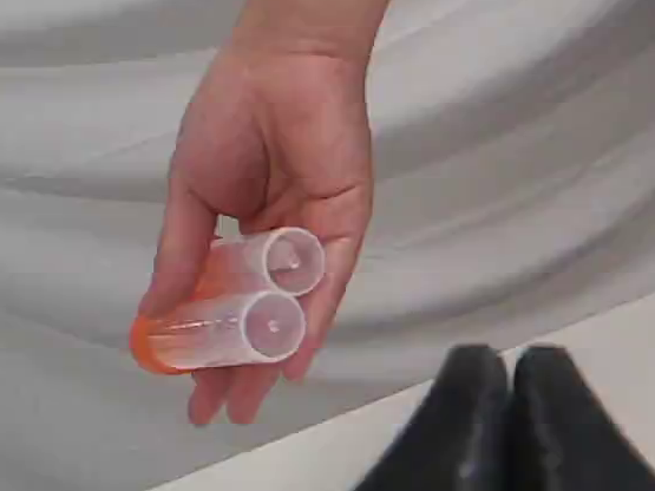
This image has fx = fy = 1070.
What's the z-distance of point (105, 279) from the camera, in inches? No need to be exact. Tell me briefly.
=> Looking through the camera, point (105, 279) is about 55 inches away.
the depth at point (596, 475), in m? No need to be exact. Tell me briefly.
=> Point (596, 475) appears at a camera distance of 0.09 metres.
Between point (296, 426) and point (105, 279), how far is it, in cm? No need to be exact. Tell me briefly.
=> The 3D distance between point (105, 279) and point (296, 426) comes to 30 centimetres.
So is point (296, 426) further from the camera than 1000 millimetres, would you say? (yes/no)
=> Yes
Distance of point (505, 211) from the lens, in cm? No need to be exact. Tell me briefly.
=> Point (505, 211) is at a depth of 129 centimetres.
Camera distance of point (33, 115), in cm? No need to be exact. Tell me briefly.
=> From where the picture was taken, point (33, 115) is about 133 centimetres away.
